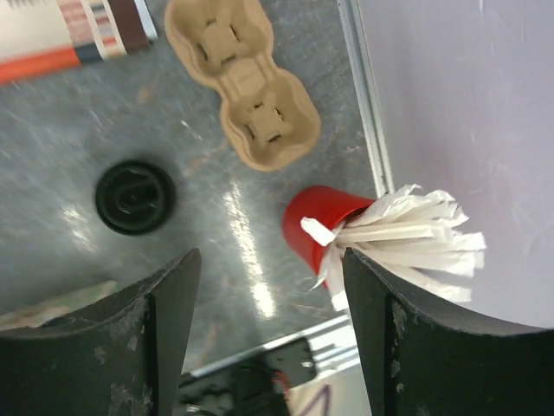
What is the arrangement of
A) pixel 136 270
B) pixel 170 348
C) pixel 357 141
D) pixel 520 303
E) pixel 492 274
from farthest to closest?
pixel 357 141
pixel 136 270
pixel 492 274
pixel 520 303
pixel 170 348

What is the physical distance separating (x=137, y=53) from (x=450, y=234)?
387 millimetres

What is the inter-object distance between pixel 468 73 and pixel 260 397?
0.42 meters

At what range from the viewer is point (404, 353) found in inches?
3.16

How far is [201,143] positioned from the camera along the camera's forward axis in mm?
427

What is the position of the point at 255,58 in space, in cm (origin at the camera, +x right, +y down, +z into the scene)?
(-2.2, -16.7, 37.6)

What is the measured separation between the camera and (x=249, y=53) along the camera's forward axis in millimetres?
393

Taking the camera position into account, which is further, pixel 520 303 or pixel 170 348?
pixel 520 303

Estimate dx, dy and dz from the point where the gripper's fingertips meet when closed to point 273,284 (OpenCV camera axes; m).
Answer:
(0.000, 0.087, 0.330)

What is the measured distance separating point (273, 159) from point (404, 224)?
167mm

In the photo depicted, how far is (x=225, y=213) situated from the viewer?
17.63 inches

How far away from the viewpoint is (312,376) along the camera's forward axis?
508 mm

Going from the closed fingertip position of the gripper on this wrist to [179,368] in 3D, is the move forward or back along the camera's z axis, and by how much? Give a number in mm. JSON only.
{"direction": "back", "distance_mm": 31}

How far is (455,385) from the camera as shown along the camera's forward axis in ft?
0.20

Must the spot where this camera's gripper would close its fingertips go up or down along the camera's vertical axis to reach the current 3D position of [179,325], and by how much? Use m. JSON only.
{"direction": "down", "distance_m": 0.020}

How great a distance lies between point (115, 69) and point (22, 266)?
26.0 cm

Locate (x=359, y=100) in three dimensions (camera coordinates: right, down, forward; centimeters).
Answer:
(11.6, -14.9, 46.5)

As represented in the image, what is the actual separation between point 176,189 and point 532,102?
38.0 cm

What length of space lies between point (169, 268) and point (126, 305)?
0.03 meters

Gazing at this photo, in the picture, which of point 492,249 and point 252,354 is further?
point 252,354

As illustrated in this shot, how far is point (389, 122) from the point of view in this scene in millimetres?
503

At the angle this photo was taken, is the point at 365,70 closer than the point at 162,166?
No

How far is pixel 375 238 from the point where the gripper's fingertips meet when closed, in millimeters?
214

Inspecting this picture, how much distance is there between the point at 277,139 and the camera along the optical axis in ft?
1.41

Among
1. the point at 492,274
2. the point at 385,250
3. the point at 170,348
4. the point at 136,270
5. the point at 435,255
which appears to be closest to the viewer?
the point at 170,348

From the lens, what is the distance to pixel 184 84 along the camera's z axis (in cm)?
41.2

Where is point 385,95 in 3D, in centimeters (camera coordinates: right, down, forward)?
(16.0, -16.3, 48.8)
